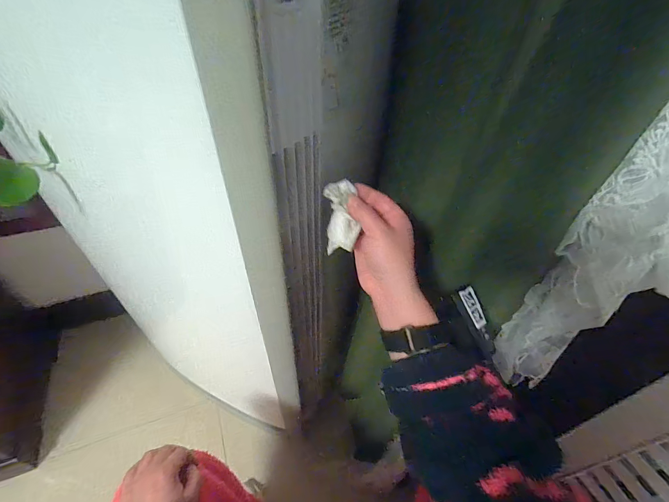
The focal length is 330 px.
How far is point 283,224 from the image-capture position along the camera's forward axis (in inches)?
14.37

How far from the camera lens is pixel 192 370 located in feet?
2.770

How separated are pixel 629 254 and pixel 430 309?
0.162 m

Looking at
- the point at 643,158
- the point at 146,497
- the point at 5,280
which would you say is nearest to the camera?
the point at 643,158

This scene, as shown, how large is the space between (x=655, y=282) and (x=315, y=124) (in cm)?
32.1

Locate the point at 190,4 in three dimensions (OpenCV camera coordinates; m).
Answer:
(-0.094, -0.161, 0.214)

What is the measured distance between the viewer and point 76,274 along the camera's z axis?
1.036 metres

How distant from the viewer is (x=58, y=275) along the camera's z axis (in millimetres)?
990

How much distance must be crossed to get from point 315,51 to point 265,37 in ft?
0.205

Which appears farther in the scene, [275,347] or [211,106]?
[275,347]

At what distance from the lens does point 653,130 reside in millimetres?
216

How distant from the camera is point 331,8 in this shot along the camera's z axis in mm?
286

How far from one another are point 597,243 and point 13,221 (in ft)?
4.016

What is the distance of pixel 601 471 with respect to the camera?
17.68 inches

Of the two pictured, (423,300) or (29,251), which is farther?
(29,251)

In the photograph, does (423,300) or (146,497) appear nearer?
(423,300)

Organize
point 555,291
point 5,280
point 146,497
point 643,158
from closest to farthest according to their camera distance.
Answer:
point 643,158 < point 555,291 < point 146,497 < point 5,280

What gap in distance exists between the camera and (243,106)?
263 millimetres

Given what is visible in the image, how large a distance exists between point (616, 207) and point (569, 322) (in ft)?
0.439

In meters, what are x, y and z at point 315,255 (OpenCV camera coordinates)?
(-0.027, 0.006, 0.456)

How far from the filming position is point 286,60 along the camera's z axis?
272 millimetres

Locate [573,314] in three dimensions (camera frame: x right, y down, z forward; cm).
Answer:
(23.3, 6.2, 32.0)

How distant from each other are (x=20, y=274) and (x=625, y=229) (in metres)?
1.245
